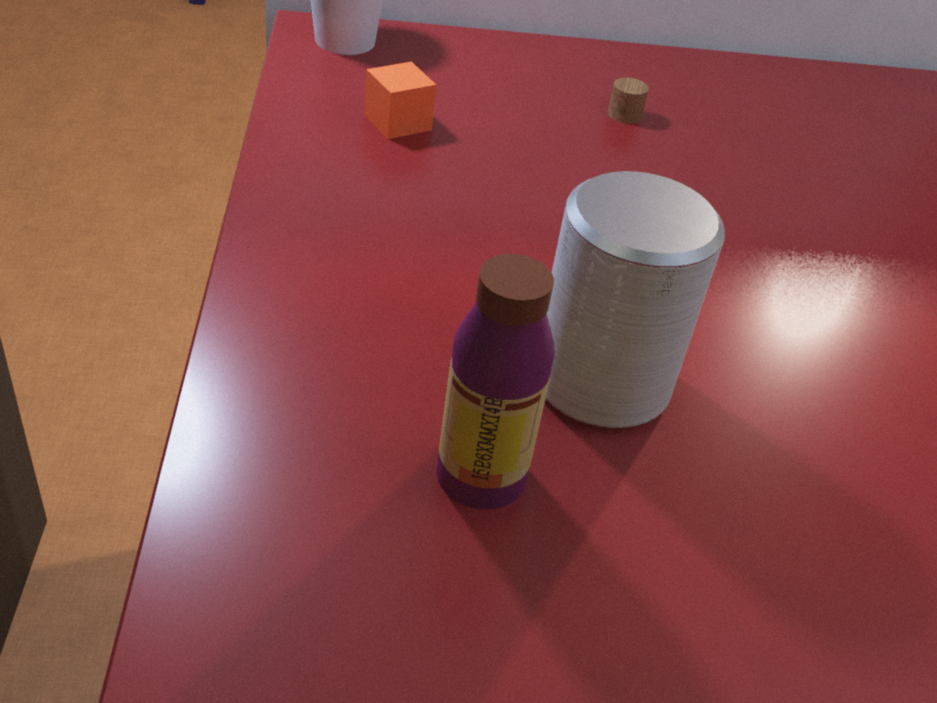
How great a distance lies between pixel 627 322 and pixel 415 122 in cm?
30.2

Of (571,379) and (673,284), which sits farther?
(571,379)

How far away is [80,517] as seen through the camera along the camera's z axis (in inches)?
50.70

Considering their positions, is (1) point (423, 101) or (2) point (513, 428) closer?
(2) point (513, 428)

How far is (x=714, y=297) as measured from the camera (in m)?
0.611

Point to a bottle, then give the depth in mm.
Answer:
(497, 384), 418 mm

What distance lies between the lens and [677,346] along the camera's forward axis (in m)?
0.488

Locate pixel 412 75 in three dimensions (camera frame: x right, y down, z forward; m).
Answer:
(-0.039, -0.189, 0.704)

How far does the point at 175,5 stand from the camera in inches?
94.41

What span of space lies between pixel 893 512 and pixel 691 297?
0.492 ft

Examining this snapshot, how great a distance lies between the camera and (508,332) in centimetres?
40.8

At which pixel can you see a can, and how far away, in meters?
(628,295), 0.457 meters

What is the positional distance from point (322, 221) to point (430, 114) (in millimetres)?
137

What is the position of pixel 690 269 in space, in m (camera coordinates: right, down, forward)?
(0.098, -0.036, 0.452)

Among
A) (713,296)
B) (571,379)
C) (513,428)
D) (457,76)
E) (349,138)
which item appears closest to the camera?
(513,428)

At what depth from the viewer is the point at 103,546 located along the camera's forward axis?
4.132 feet

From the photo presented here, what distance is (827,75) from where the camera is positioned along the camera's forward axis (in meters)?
0.861

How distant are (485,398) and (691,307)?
0.114m

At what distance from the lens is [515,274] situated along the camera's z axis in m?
0.408
